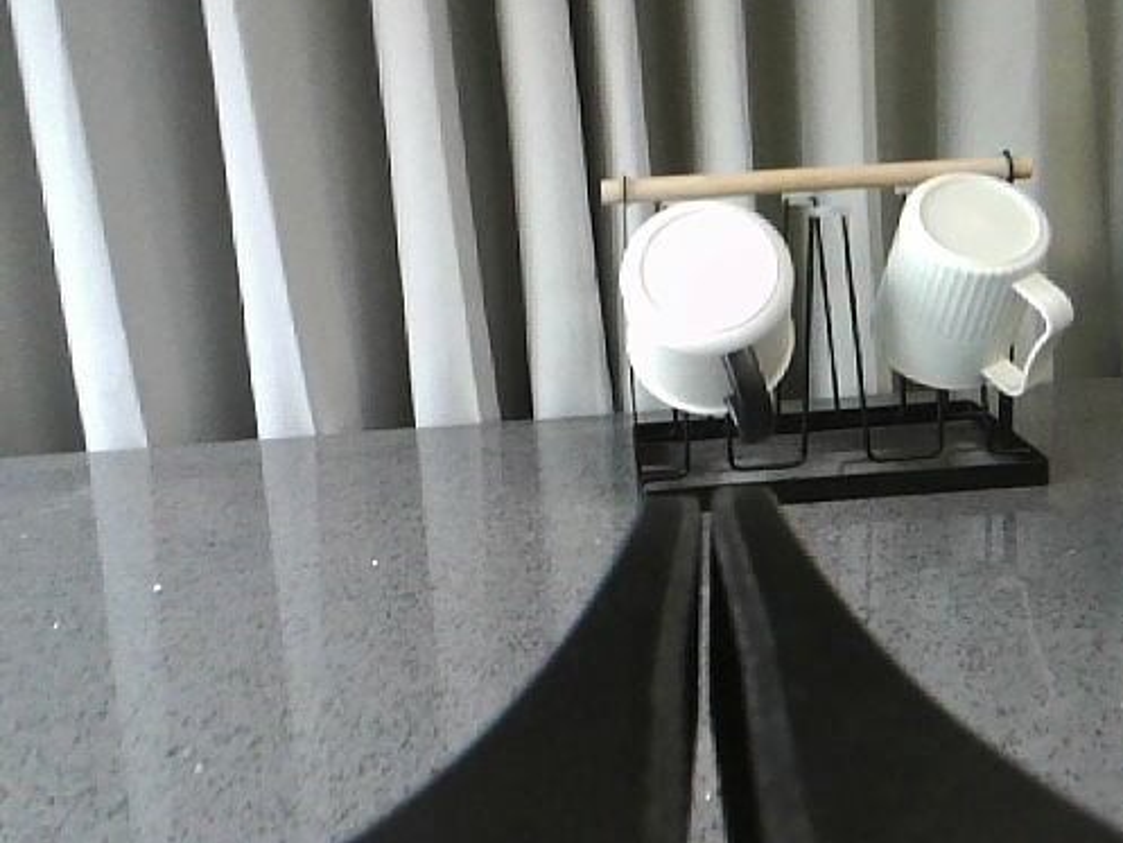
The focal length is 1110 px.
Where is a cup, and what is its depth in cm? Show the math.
Location: (961, 281)
Edges: (949, 389), (1010, 186)
Apparent span = √((1010 - 949)² + (389 - 186)²) = 212 px
Actual span ≈ 11.6 cm
Depth = focal length × actual span / apparent span = 1110 × 11.6 / 212 = 60.7 cm
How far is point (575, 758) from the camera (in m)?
0.070
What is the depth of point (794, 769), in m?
0.068
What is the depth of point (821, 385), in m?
0.748
